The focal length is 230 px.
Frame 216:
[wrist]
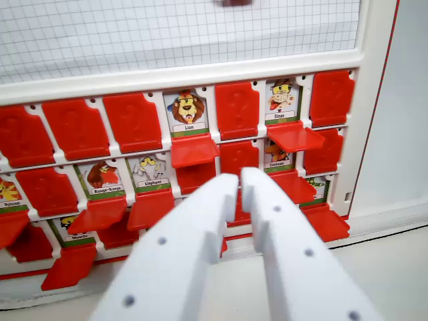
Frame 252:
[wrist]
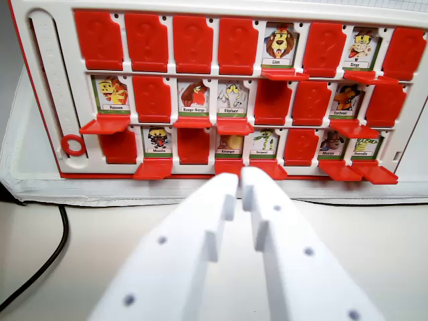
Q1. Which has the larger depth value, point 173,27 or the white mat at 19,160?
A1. white mat at 19,160

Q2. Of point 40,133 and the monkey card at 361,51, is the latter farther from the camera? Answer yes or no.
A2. No.

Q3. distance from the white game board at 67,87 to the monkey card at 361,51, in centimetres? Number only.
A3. 22.2

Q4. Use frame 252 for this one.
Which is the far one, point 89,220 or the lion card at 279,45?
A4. point 89,220

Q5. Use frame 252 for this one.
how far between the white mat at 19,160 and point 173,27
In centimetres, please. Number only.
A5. 19.0

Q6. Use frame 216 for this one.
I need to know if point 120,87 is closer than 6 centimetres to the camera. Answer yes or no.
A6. No.

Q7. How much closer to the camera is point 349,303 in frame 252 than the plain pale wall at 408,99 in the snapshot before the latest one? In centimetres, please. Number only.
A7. 13.8

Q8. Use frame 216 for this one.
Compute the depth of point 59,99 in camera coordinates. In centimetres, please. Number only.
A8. 12.4

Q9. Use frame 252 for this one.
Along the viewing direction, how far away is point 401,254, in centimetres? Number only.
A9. 21.3

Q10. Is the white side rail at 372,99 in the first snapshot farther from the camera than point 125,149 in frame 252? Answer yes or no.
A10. No.

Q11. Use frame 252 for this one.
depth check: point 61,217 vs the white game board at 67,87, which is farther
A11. point 61,217

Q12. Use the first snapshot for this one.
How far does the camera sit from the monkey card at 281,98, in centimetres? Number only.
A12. 15.4

